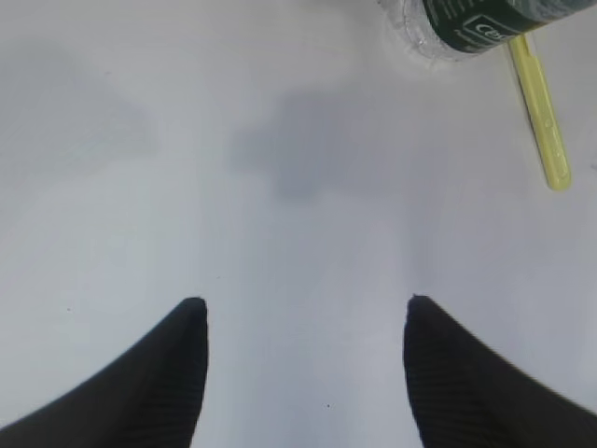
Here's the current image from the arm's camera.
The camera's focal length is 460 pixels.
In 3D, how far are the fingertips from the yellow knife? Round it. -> 10 inches
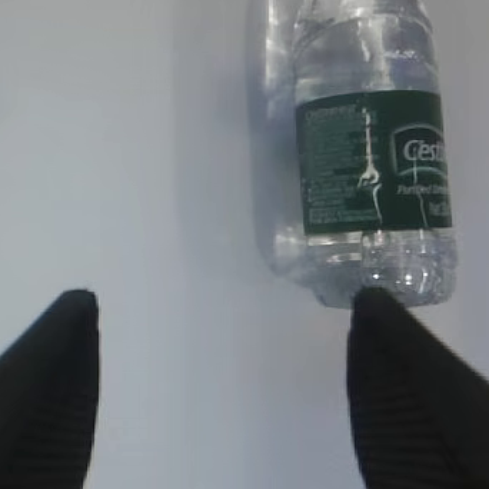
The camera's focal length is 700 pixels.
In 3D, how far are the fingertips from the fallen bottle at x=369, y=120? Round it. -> 6 inches
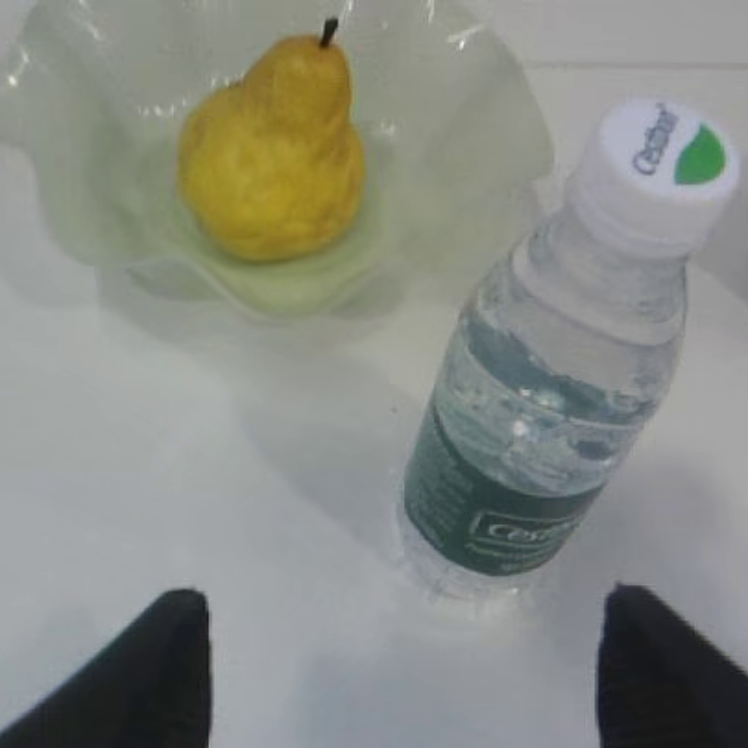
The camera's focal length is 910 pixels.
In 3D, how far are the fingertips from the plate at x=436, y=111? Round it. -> 14 inches
